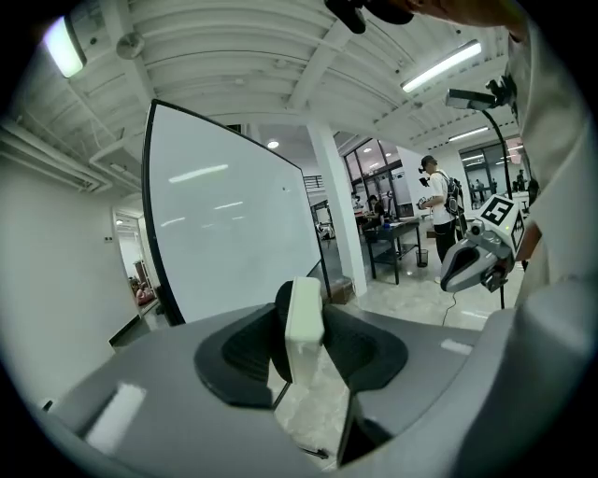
Camera distance of the spot at (321, 187)? (in m) Number only. Answer: 5.4
distance from camera to the spot at (350, 111)? (in m) Number only. Answer: 1.9
The eraser near (304, 313) is it farther from camera than the spot at (265, 135)? Answer: No
The spot at (206, 119) closer than 0.18 metres to the lens? Answer: No
